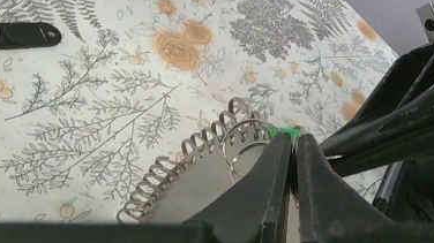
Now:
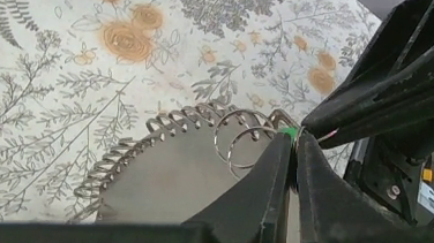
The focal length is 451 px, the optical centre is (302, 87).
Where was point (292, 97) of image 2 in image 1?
[325, 127]
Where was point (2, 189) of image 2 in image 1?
[50, 164]
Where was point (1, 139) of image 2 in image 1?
[55, 119]
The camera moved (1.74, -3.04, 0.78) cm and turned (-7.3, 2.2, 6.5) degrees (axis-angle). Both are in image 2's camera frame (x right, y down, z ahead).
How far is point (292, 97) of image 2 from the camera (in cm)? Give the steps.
Same point in image 1: (325, 127)
Lens distortion: small
Without the rotation = (325, 127) rotated by (7.3, -2.2, -6.5) degrees = (309, 68)
Shift in y = 68 − 97 = -29 px
Pixels from centre = 68 − 87 = -19 px
Depth = (focal length × move down − pixels from centre × move ahead) / shift = (451 × (-3.04) − (-19) × 0.78) / (-29) = (-1371.04 − (-14.82)) / (-29) = -1356.22 / (-29) = 46.8 cm
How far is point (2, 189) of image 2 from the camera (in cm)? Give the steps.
Same point in image 1: (50, 164)
Lens distortion: too large to triangulate
Depth ≈ 26.2 cm
